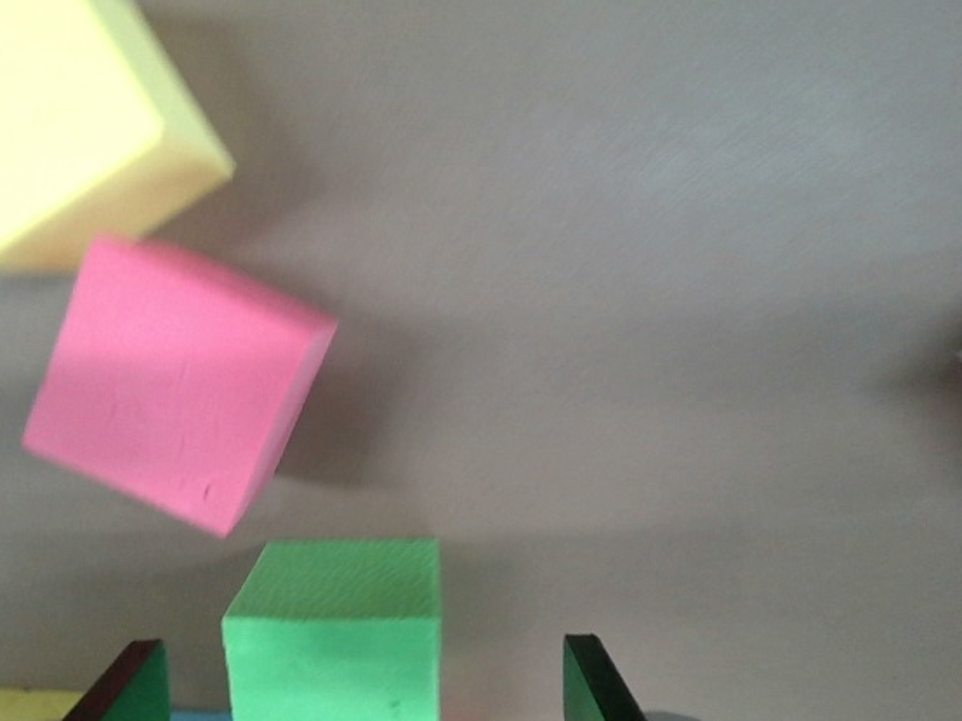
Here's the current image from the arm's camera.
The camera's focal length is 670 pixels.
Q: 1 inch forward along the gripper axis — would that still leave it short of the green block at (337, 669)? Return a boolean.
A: false
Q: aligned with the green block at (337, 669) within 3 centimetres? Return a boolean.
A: true
